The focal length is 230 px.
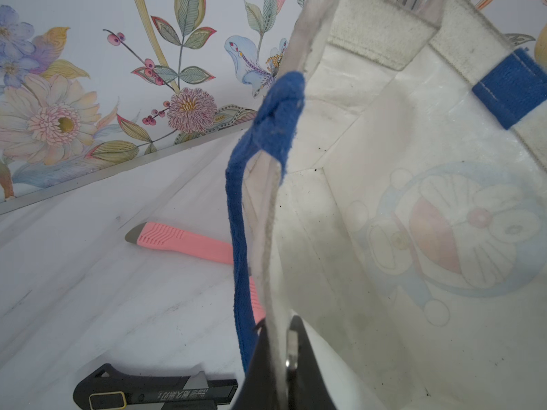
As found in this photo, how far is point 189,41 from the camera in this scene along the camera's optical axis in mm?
342

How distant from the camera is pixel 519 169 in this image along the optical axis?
0.17 m

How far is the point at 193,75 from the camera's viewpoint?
38.3cm

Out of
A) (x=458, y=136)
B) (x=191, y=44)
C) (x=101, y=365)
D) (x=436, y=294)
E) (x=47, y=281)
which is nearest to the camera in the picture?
(x=458, y=136)

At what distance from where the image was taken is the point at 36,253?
0.31 meters

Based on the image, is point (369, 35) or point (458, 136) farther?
point (458, 136)

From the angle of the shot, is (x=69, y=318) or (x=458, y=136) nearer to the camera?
(x=458, y=136)

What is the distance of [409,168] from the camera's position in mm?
221

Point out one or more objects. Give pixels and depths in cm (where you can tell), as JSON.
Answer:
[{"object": "faint cartoon cat", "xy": [456, 227], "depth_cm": 21.1}, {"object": "blue strap", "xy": [240, 220]}, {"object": "pink art knife", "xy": [179, 241], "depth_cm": 32.3}]

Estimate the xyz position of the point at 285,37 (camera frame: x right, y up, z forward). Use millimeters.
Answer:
(22, 289, 415)

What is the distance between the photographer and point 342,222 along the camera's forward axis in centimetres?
29.2

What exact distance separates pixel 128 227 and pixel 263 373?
1.120 ft

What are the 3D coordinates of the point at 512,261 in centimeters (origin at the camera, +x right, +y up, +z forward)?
(19.7, -4.3, 18.0)

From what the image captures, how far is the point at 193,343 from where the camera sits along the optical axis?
28.0 cm

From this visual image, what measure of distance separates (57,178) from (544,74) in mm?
568

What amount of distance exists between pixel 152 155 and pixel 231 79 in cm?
19.3

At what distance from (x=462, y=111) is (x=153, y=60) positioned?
38.3 cm

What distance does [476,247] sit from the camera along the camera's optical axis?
0.20 metres
